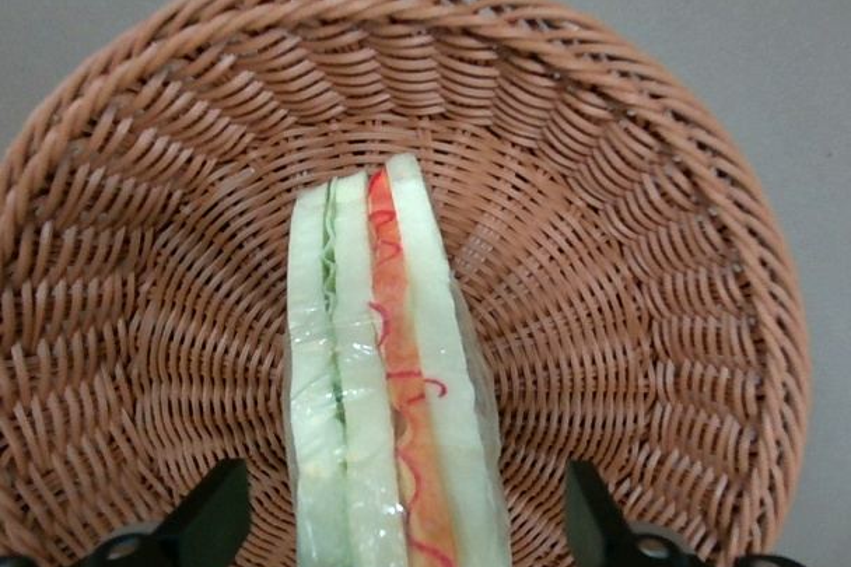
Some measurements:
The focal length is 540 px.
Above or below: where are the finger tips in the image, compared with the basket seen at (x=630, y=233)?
below

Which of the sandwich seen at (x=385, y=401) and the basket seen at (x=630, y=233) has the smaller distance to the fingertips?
the sandwich

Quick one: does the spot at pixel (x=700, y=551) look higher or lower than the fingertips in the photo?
lower

